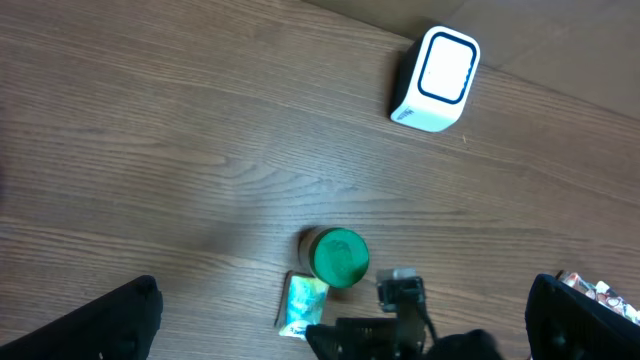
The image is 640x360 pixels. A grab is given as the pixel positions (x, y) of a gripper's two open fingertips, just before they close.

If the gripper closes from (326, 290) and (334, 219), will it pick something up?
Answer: Yes

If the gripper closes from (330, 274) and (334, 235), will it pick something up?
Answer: No

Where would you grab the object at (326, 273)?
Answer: [[320, 289], [344, 221]]

